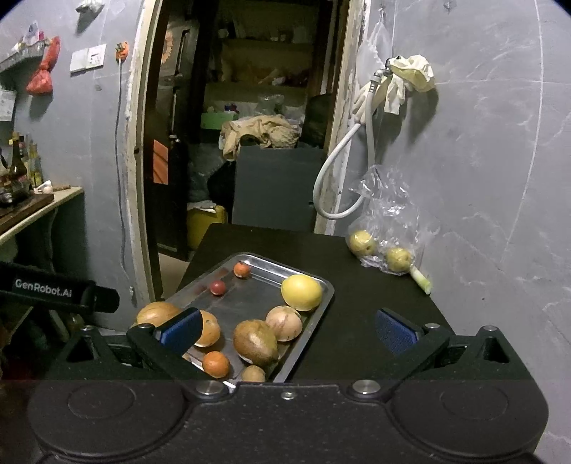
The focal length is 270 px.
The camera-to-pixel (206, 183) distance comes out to 68.0 inches.
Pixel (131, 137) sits 30.2 inches from the camera.
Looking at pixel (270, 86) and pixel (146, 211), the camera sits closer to pixel (146, 211).
